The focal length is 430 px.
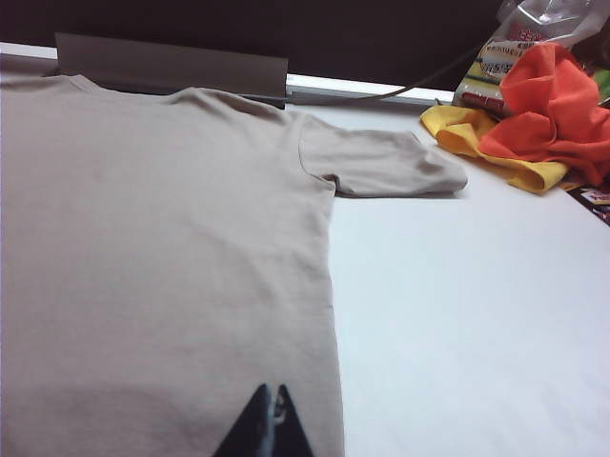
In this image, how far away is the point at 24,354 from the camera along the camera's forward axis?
257 mm

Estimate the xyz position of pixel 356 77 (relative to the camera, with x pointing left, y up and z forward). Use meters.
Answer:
(-0.085, 0.273, 0.792)

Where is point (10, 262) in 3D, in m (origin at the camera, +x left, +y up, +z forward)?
(0.222, -0.026, 0.321)

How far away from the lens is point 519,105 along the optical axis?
60.0cm

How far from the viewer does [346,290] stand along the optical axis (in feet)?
1.11

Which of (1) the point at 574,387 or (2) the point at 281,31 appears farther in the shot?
(2) the point at 281,31

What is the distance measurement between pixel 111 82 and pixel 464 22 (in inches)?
23.49

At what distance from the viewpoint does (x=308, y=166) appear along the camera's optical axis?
1.685 feet

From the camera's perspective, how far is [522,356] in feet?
0.98

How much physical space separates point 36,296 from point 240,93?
0.51 meters

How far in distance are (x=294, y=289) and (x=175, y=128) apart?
33.6 centimetres

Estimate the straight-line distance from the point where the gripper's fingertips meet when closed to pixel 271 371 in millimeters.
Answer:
178

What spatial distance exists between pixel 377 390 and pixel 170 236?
207 mm

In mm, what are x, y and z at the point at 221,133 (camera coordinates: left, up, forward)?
(116, 122, 568)

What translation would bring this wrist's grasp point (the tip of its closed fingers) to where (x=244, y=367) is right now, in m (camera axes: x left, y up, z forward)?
(0.032, -0.049, 0.171)

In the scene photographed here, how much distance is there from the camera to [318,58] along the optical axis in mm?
762

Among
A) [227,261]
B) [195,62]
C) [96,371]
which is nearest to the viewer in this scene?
[96,371]

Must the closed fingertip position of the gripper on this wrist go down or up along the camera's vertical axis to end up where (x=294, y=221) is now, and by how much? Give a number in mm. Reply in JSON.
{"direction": "up", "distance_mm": 43}

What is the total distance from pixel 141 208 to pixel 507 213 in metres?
0.38

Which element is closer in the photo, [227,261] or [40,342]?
[40,342]

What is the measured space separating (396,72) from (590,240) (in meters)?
0.47

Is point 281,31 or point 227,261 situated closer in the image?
point 227,261

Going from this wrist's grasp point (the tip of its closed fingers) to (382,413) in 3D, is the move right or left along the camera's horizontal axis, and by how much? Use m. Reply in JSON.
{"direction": "right", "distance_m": 0.050}

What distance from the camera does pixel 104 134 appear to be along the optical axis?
51.9 centimetres

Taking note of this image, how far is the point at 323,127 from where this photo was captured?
0.64 m

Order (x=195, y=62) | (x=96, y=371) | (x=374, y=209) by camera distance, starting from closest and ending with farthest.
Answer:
1. (x=96, y=371)
2. (x=374, y=209)
3. (x=195, y=62)

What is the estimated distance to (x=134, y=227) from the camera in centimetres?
36.7
